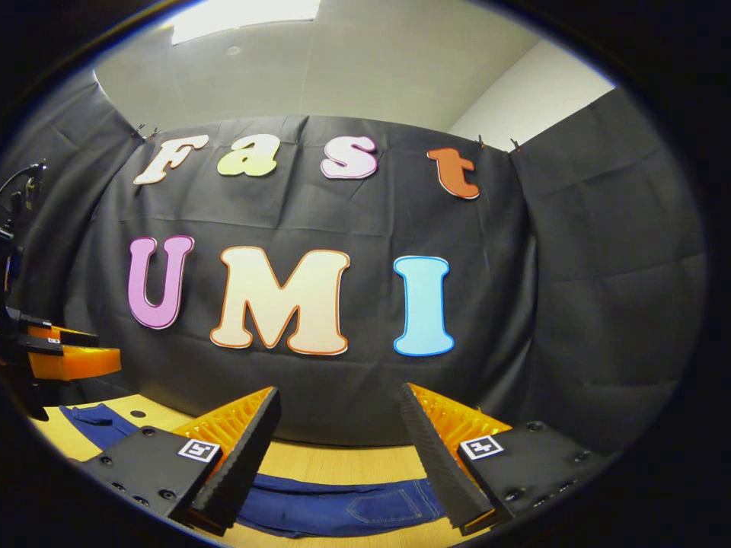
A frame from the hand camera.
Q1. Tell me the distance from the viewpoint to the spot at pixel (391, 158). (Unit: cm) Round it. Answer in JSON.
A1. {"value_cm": 82}

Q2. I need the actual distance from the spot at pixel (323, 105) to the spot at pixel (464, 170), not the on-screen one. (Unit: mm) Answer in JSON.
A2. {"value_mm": 1863}

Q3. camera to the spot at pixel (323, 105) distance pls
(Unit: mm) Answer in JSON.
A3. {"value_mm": 1821}

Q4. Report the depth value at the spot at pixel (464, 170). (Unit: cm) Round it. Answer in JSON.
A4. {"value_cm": 88}

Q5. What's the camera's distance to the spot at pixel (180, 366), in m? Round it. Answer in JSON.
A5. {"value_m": 0.50}

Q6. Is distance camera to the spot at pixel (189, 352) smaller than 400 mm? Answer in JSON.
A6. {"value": false}

